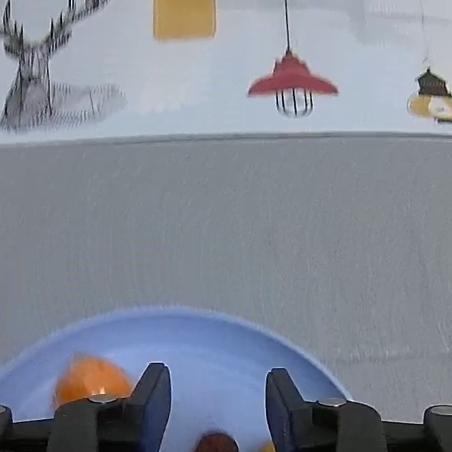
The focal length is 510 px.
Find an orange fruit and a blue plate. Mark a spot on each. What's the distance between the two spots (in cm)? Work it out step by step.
Orange fruit: at (88, 375), depth ~ 22.0 cm
Blue plate: at (217, 357), depth ~ 25.3 cm
Gap across the image ~ 5.8 cm
Depth gap = 25.3 - 22.0 = 3.3 cm
Total distance = sqrt(gap across the image**2 + depth gap**2) = sqrt(5.8**2 + 3.3**2) = 6.7 cm
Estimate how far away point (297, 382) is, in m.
0.235
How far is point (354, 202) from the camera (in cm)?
34.5
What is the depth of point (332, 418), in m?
0.097
